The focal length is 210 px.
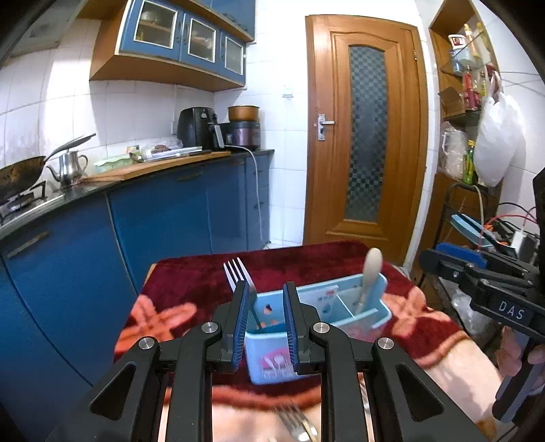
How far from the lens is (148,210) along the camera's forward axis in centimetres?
62.9

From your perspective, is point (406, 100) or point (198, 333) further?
point (406, 100)

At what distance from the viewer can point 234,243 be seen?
1.251m

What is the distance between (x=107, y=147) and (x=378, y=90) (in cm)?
164.6

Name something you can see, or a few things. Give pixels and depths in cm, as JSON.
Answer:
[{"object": "white spoon", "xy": [371, 264], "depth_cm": 24.8}, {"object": "wooden door", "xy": [366, 143], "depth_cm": 119.2}, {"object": "light blue divided utensil holder", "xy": [371, 315], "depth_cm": 19.4}, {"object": "metal fork", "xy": [235, 272], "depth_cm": 22.7}]

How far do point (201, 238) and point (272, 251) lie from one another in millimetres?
531

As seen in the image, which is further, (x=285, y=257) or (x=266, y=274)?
(x=285, y=257)

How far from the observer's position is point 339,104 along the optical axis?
1119 millimetres

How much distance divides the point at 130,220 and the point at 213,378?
0.551m

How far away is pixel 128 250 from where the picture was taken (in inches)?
22.52

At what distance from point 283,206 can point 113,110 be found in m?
1.376

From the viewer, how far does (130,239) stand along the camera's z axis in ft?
1.885

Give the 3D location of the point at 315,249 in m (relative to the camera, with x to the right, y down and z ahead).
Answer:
(0.121, 0.041, 0.528)

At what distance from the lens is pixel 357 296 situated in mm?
266

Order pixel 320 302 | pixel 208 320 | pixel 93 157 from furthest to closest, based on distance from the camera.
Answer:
pixel 93 157, pixel 208 320, pixel 320 302

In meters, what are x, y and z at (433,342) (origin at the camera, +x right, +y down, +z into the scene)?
(0.272, 0.182, 0.230)

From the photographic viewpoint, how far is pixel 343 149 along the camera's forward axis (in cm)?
124.4

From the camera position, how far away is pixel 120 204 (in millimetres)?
514
